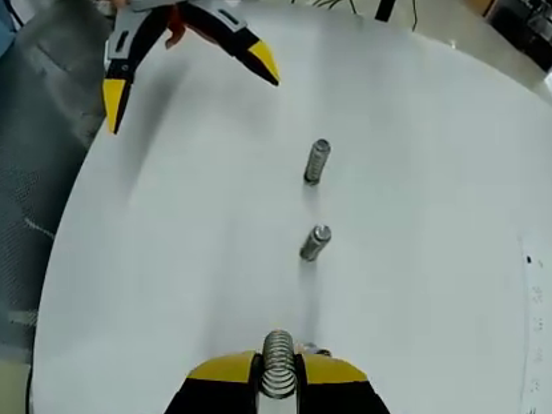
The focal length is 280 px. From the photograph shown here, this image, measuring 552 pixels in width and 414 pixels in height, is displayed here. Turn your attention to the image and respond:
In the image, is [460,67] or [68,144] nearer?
[68,144]

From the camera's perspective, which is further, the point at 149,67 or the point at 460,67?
the point at 460,67

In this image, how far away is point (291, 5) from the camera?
46.2 centimetres

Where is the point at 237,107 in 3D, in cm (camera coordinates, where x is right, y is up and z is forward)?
(-4.5, 11.9, 31.7)

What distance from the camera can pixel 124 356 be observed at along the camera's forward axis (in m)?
0.193

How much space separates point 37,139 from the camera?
0.774 feet

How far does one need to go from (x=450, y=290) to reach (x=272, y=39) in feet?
1.391

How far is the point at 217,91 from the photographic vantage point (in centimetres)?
32.9

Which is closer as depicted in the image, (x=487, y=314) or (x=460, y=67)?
(x=487, y=314)

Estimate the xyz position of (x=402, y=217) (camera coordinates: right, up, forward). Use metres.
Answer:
(0.130, -0.009, 0.270)

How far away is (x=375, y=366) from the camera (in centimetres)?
20.6

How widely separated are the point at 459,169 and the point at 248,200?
0.271 metres

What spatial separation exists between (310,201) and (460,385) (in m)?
0.250

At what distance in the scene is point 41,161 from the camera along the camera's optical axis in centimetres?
24.3

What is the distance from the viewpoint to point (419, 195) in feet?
0.931

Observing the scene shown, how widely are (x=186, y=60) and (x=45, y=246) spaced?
313mm

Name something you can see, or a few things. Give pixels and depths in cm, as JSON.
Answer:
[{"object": "held spring", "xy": [277, 378], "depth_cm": 9.9}]

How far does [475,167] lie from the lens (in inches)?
12.37
